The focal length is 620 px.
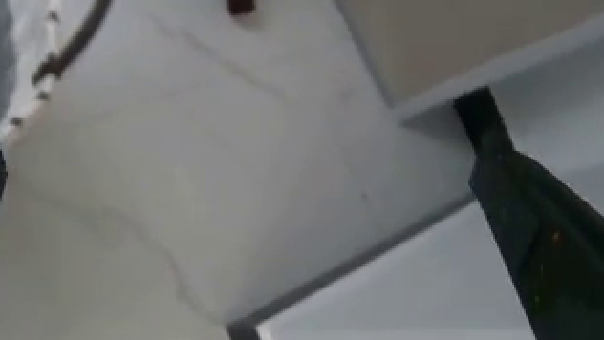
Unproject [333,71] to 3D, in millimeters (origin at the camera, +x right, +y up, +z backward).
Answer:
(58, 194, -1262)

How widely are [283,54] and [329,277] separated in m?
0.43

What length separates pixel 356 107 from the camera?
1268mm

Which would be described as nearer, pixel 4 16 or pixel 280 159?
pixel 4 16

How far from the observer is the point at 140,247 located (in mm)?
957

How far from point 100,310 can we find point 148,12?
510 millimetres

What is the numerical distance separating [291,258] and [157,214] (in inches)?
9.96

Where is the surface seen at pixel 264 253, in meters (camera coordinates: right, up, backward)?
(-0.066, -0.143, -1.074)

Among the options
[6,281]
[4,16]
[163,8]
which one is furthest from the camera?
[163,8]

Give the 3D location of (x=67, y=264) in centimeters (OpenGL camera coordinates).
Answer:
(-34.9, -14.2, -88.7)

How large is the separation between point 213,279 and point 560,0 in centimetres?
69.8

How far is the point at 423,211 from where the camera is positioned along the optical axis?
128.6 cm

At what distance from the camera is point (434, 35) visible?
1.22 metres

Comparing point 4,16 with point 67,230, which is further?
point 67,230

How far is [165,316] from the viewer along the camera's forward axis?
3.136 ft

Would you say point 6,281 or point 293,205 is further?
point 293,205

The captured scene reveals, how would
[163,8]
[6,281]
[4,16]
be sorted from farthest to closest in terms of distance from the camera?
1. [163,8]
2. [6,281]
3. [4,16]

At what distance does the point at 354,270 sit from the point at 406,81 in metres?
0.42

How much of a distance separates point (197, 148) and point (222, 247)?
0.17 metres

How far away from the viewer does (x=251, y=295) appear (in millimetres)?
1045

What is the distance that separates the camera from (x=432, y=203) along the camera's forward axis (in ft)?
4.29

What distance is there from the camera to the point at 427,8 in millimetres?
1210

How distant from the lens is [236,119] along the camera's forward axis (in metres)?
1.11
